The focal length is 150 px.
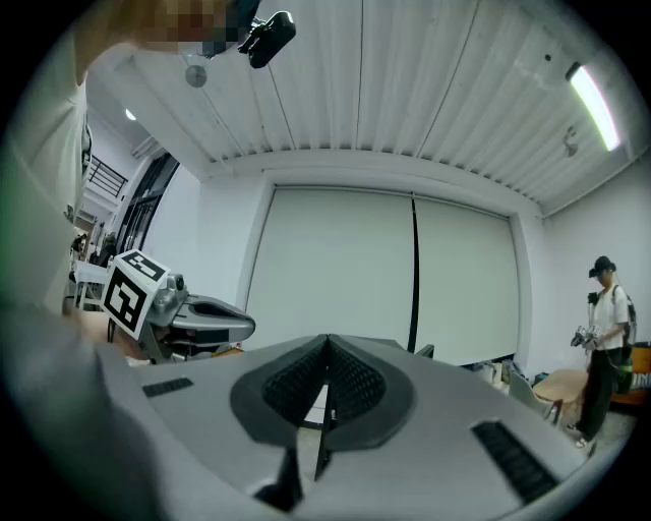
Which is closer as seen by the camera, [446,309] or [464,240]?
[446,309]

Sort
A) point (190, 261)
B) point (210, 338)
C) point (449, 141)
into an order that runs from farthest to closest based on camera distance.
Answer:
point (190, 261), point (449, 141), point (210, 338)

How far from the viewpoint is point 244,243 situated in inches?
60.52

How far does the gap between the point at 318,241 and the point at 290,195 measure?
30.21 inches

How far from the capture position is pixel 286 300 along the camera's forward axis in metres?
1.552

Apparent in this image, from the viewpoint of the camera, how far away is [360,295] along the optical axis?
153.0 cm

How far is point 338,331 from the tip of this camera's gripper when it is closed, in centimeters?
150.4

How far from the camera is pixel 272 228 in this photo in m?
1.773

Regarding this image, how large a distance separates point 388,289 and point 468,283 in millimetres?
1035

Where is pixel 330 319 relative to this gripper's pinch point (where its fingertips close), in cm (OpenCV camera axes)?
(2.2, 52.4, 138.6)

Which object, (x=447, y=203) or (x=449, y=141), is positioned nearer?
(x=449, y=141)

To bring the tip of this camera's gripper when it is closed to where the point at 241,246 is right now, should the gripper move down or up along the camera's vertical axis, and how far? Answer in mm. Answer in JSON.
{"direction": "up", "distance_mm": 215}

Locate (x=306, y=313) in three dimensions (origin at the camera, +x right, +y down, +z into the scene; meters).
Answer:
(-0.223, 0.532, 1.511)

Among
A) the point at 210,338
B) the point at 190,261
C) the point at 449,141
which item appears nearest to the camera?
the point at 210,338

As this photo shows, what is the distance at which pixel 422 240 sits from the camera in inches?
63.16

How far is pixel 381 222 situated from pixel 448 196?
3.413ft

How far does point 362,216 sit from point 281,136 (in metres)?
1.386

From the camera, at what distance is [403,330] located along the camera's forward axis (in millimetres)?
1431

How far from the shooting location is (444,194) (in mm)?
1629

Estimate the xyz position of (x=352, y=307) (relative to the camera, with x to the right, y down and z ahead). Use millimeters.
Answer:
(241, 466, 1508)

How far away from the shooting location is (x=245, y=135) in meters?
1.458

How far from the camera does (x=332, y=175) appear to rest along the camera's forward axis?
1687 millimetres

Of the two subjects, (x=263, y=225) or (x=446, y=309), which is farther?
(x=263, y=225)

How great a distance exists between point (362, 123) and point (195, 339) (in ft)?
6.521

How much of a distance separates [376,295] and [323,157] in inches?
67.07

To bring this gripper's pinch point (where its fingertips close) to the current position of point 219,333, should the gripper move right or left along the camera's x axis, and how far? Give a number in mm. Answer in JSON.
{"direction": "left", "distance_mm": 129}

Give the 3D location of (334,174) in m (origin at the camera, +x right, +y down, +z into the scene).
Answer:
(0.065, -1.028, 1.667)
